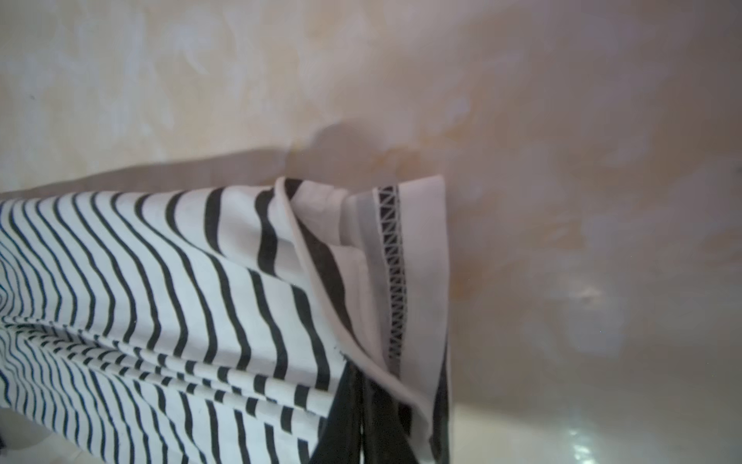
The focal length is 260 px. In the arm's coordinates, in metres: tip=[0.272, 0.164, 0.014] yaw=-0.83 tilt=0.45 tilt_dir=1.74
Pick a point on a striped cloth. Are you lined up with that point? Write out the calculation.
Striped cloth: pixel (189, 310)
Where the gripper would land: (363, 359)
Offset right in the image ≈ -0.086 m
Offset up in the image ≈ 0.005 m
Image right, in the arm's axes = (cos(yaw), sin(yaw)) = (cos(-0.83), sin(-0.83)) = (0.675, -0.738)
Image up, in the arm's axes = (-sin(yaw), cos(yaw)) = (0.738, 0.675)
Move = offset right * image right + offset up * image up = -0.086 * (0.675, -0.738) + 0.005 * (0.738, 0.675) = (-0.054, 0.067) m
New position = tip + move = (0.272, 0.164) + (-0.054, 0.067) = (0.218, 0.231) m
Distance to move = sqrt((-0.054)^2 + 0.067^2) = 0.086 m
Lined up (within 0.02 m)? 0.086 >= 0.02, so no
